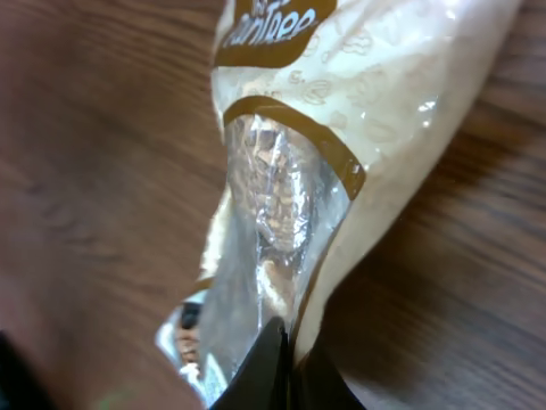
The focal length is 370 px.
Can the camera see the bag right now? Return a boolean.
True
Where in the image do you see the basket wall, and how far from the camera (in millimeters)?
Basket wall not visible
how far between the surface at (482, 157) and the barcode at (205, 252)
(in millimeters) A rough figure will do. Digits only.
Can't see any barcode
